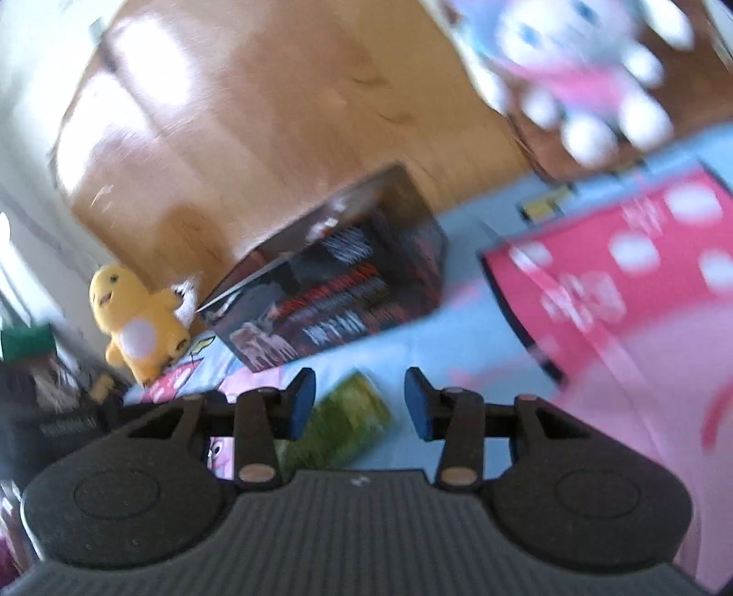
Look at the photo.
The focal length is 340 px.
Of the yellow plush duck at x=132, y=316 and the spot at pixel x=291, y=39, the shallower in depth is the spot at pixel x=291, y=39.
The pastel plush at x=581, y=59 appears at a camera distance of 17.3 cm.
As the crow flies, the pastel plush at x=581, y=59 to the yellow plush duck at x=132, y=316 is 67.5 cm.
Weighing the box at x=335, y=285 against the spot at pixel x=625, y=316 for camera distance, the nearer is the spot at pixel x=625, y=316.
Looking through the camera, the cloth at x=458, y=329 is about 19.7 cm away.
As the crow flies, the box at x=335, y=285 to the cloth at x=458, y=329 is 8.5 cm.
